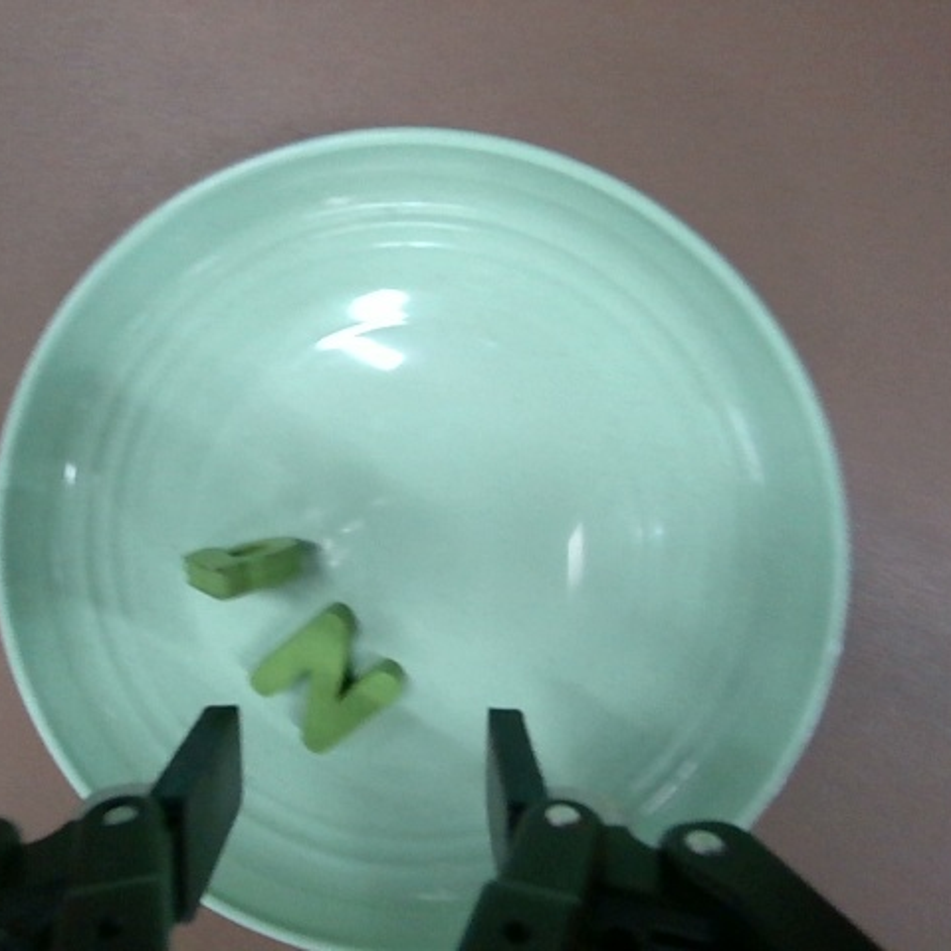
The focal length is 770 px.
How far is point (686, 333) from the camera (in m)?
0.174
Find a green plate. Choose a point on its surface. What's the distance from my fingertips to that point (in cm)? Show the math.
Where the fingertips would meet: at (360, 774), depth ≈ 16.4 cm
Green plate: at (561, 359), depth ≈ 18.5 cm
Forward = object depth - fingertip depth = 18.5 - 16.4 = 2.1 cm
Right of the fingertips ≈ 4.7 cm
Down from the fingertips ≈ -9.2 cm
Total distance = sqrt(forward^2 + right^2 + down^2) = sqrt(2.1^2 + 4.7^2 + (-9.2)^2) = 10.5 cm
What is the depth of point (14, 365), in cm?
20.7
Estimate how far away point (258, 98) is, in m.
0.191
